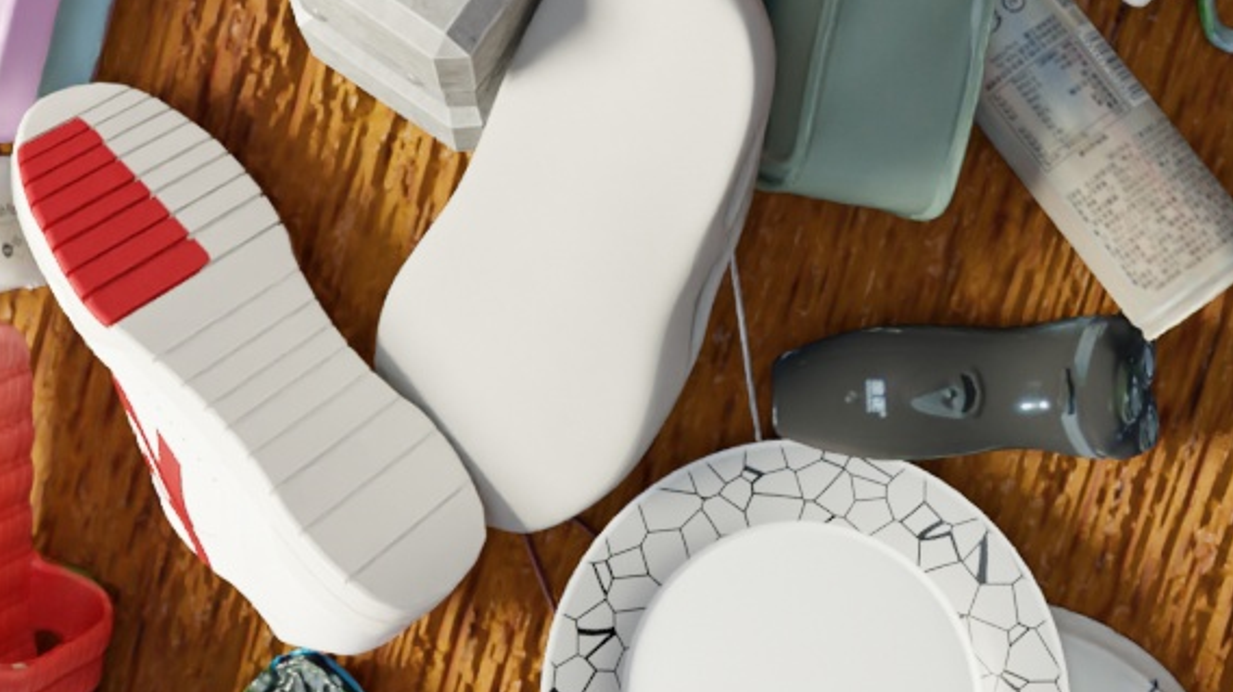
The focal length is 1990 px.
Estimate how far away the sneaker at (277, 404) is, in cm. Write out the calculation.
Edge pixels: (33, 103), (421, 619)
Physical size across the line of sight ≈ 24.4 cm
Apparent size = √((421 − 33)² + (619 − 103)²) = 646 px
Distance = focal length × physical size ÷ apparent size = 1990 × 24.4 ÷ 646 = 75.2 cm
